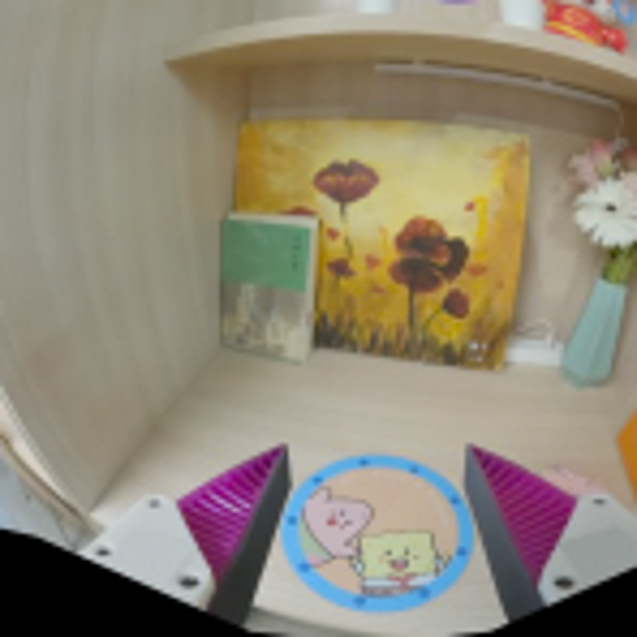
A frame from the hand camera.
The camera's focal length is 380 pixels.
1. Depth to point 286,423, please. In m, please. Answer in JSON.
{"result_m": 0.535}
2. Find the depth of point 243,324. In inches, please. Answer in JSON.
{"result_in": 26.6}
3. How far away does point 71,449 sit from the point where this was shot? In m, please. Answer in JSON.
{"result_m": 0.361}
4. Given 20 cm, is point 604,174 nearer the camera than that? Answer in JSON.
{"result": false}
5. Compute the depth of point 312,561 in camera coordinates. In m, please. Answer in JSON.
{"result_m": 0.345}
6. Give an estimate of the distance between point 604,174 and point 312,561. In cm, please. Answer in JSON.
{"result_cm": 62.9}
